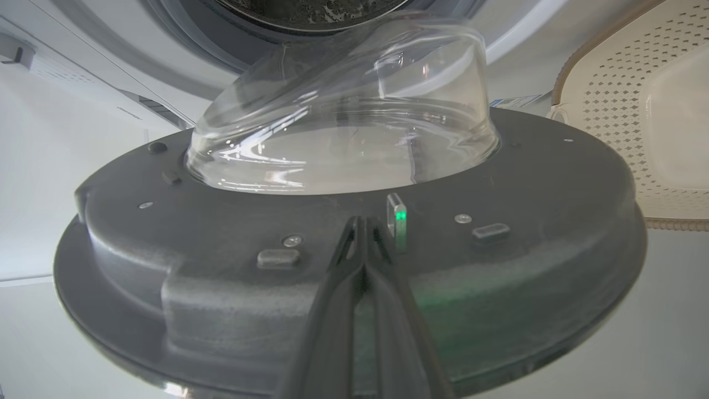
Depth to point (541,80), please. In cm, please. The distance between the lens and point (541,80) is 42.5 cm.
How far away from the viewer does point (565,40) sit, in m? The estimated depth of point (565,40) from the camera is 0.322 m.
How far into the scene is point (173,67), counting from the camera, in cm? Point (173,67) lies at roughly 31.2 cm from the camera.
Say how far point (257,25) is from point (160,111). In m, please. The segment joining point (257,25) and point (160,111) has a length of 0.207 m.
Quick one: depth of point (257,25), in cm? Measured from the camera, point (257,25) is 33.1 cm away.
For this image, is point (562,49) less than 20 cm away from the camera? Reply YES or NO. NO
